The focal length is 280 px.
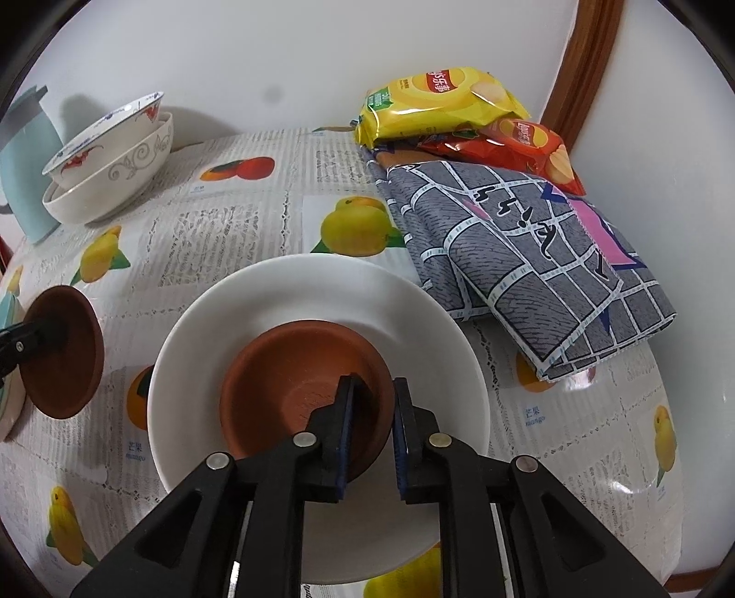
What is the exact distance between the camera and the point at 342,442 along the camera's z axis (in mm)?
75

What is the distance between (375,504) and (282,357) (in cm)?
7.3

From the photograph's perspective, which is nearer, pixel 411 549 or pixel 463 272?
pixel 411 549

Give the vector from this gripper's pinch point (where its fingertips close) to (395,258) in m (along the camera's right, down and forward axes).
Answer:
(0.015, -0.077, 0.074)

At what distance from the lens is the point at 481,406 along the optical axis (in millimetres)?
92

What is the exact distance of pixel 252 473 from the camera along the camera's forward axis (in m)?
0.063

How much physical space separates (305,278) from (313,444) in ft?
0.227

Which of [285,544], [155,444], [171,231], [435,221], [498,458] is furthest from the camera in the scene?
[171,231]

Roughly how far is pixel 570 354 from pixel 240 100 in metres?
0.461

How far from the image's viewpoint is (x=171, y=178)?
24.0 cm

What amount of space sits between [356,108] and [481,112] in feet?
0.641

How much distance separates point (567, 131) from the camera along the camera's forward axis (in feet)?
1.108

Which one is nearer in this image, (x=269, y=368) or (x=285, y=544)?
(x=285, y=544)

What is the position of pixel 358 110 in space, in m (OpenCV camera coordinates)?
(-0.022, -0.291, 0.331)

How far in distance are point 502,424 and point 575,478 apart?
0.072 metres

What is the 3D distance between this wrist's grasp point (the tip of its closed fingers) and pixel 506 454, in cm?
8.8

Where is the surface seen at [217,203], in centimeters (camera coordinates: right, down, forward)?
(-14.2, -10.0, 21.5)

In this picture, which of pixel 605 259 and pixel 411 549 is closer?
pixel 411 549

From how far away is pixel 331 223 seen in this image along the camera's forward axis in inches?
8.23

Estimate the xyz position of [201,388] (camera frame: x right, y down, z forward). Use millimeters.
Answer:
(-69, 30, 96)

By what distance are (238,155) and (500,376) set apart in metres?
0.345

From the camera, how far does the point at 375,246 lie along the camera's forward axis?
20.7cm

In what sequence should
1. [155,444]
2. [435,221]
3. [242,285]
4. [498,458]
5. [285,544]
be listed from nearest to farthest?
[285,544], [155,444], [242,285], [498,458], [435,221]

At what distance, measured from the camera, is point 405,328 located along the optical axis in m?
0.118

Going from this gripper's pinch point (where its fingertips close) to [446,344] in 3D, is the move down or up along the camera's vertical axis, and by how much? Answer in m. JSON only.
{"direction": "up", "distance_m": 0.024}

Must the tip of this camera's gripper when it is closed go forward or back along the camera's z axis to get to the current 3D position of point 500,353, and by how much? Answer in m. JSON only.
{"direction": "forward", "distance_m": 0.036}

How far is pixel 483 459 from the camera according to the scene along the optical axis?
0.227ft
